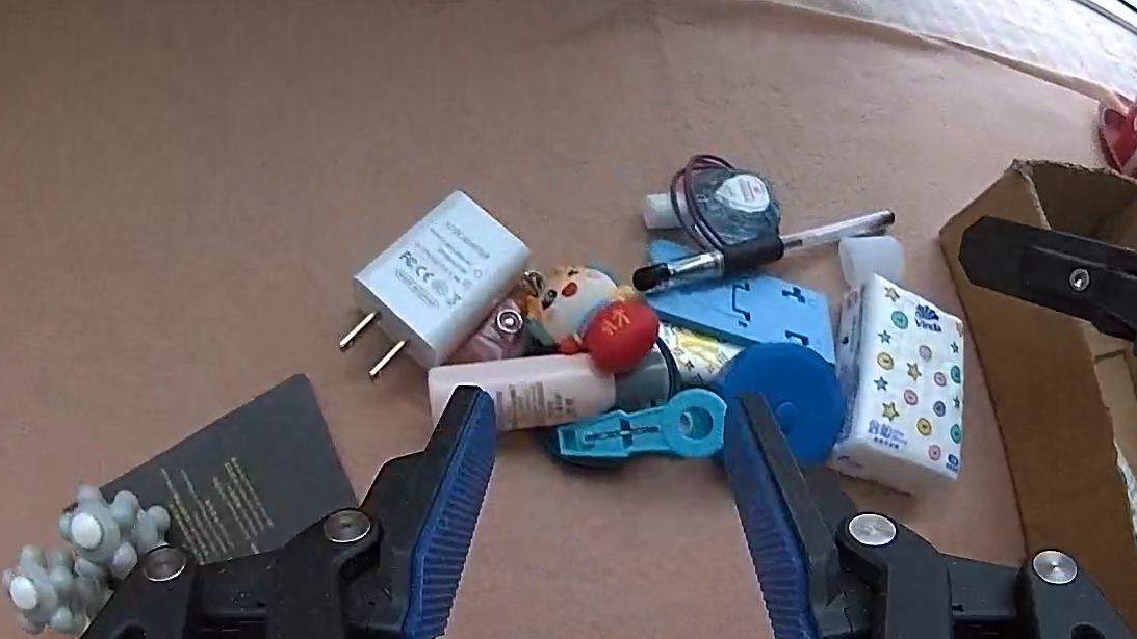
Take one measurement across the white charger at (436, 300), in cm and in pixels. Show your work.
True size ~ 3.6 cm
Edge pixels: (385, 249), (468, 332)
Size in pixels = sqrt((468 - 385)**2 + (332 - 249)**2) = 117 px
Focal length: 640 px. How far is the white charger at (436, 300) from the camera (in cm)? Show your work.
Distance = focal length * true size / size in pixels = 640 * 3.6 / 117 = 19.7 cm
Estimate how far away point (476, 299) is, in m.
0.190
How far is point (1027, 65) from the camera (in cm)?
45.2
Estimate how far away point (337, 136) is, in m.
0.227
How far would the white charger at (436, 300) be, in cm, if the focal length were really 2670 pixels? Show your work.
Distance = focal length * true size / size in pixels = 2670 * 3.6 / 117 = 82.2 cm
